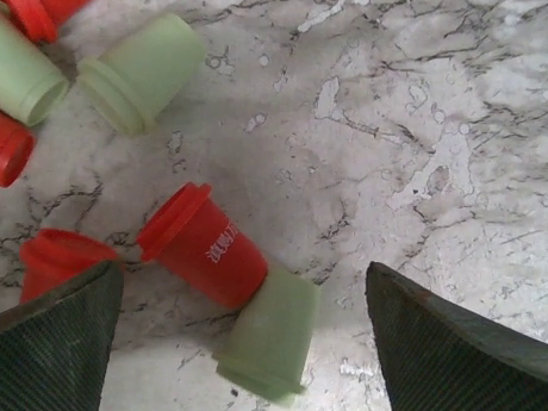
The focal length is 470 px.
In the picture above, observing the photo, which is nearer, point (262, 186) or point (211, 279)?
point (211, 279)

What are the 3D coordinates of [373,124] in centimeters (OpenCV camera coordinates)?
(4.2, -3.4, 20.1)

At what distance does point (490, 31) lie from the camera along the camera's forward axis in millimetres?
210

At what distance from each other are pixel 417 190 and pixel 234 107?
85 mm

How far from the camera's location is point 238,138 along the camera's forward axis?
0.195m

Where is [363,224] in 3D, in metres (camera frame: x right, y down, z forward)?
(0.037, 0.008, 0.197)

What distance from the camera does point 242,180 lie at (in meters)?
0.193

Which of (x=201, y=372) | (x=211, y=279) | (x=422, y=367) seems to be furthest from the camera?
(x=201, y=372)

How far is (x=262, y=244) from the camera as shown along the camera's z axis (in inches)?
7.55

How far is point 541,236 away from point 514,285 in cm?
2.4

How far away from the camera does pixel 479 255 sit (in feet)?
0.657

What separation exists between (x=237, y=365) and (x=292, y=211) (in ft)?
0.216

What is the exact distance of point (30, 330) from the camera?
8.8 cm

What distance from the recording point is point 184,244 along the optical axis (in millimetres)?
156

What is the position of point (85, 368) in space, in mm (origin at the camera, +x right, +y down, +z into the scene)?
(-48, 41, 114)

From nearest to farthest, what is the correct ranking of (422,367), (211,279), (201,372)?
1. (422,367)
2. (211,279)
3. (201,372)

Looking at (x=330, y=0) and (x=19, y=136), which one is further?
(x=330, y=0)

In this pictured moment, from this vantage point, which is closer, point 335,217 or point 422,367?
point 422,367

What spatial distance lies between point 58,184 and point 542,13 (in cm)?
22.2

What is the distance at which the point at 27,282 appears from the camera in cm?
15.7

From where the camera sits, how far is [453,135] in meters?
0.204

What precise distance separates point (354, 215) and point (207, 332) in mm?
77

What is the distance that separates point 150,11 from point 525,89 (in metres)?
0.165
